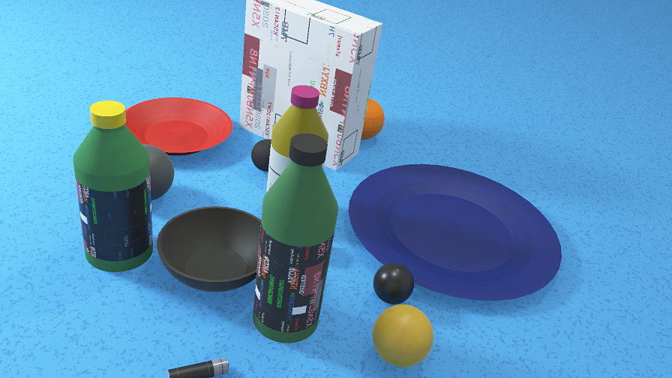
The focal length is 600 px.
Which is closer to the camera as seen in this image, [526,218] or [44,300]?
[44,300]

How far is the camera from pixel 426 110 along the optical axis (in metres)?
1.021

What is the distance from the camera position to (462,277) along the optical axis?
0.672 m

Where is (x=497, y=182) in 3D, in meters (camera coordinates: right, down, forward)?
(0.224, -0.009, 0.834)

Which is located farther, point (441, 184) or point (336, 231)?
point (441, 184)

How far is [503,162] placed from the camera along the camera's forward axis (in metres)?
0.913

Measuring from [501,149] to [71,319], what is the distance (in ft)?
2.170

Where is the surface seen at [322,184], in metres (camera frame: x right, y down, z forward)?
(-0.011, -0.003, 0.494)

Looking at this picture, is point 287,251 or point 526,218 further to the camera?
point 526,218

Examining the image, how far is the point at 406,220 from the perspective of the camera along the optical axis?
75.1 centimetres

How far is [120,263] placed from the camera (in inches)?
24.04

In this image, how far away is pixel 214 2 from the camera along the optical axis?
1.308 meters

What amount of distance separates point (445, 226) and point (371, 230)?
0.337ft

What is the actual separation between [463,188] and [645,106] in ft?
1.892

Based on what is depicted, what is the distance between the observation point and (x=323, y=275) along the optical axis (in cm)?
54.4

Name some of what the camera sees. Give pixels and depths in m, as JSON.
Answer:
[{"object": "battery", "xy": [201, 370], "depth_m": 0.518}, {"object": "plate", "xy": [455, 232], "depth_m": 0.746}, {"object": "bottle", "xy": [113, 192], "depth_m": 0.560}]

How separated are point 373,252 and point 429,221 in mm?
114

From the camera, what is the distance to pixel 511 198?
810mm
